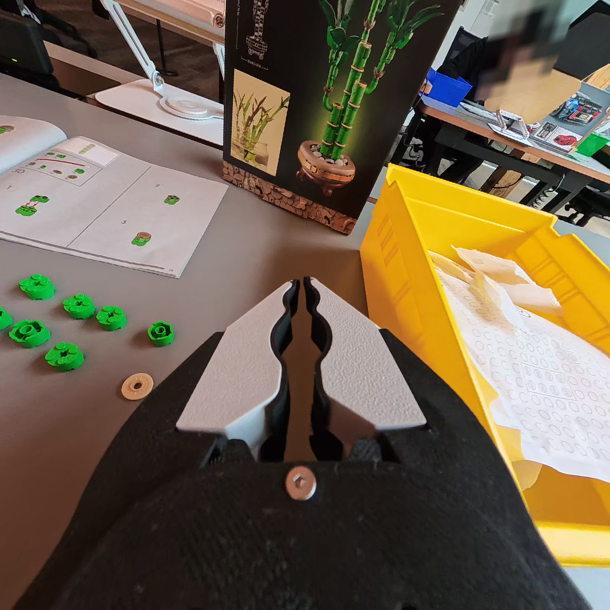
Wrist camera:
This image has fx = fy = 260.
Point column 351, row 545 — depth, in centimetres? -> 4.3
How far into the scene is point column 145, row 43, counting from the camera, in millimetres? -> 2881
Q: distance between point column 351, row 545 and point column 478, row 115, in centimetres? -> 201.8
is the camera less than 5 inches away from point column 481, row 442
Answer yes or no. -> Yes
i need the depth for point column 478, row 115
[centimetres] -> 143.2
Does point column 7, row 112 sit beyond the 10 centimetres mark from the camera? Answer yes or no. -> Yes
